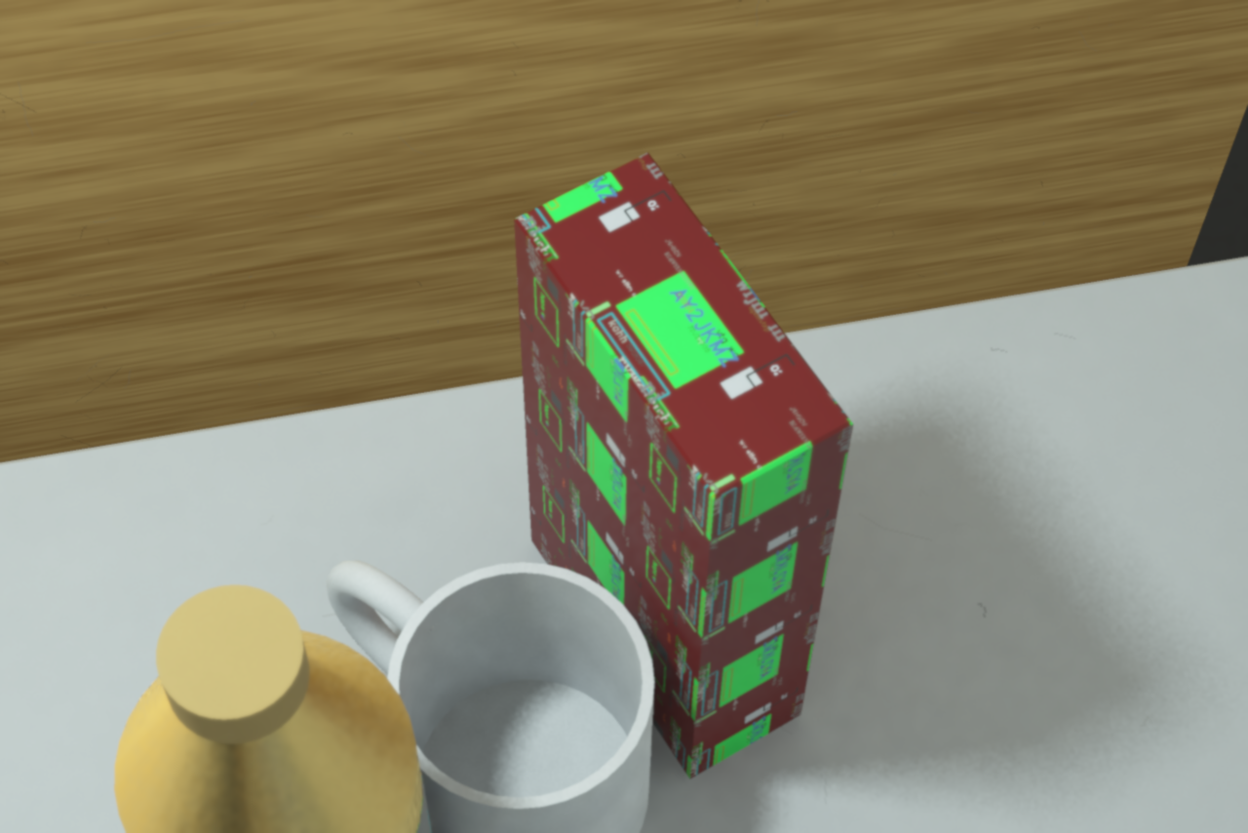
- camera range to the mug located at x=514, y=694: 72cm
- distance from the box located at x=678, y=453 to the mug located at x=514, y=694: 17cm
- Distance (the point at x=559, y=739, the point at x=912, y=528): 13cm
